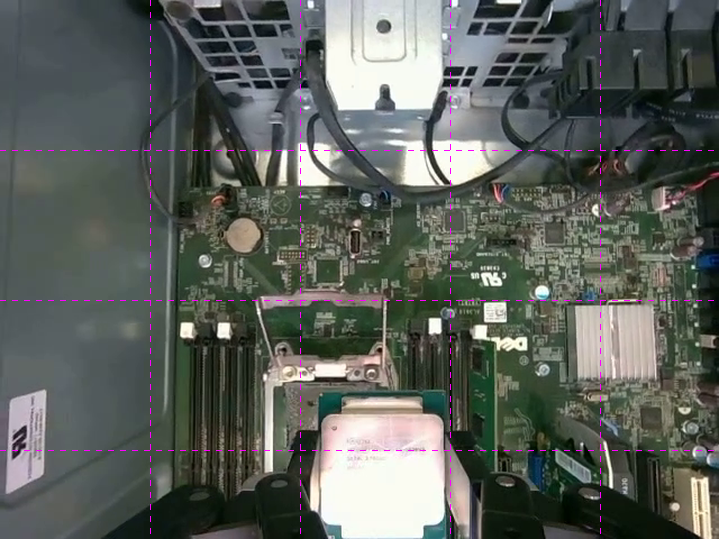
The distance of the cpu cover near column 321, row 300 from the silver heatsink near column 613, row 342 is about 16 cm.
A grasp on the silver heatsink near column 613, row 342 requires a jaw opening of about 5 cm.
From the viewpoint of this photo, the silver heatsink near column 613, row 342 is 24 cm away.
